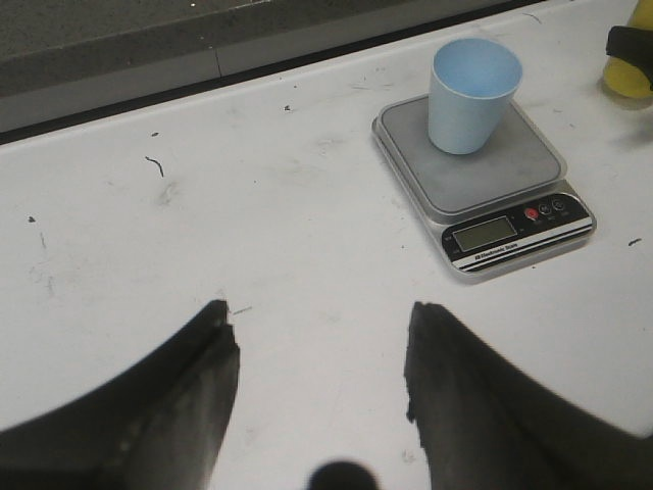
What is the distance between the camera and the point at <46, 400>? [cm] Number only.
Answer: 38.7
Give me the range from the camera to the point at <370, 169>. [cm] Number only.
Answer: 51.6
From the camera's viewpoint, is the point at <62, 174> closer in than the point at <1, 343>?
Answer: Nope
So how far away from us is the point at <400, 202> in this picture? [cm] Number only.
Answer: 49.1
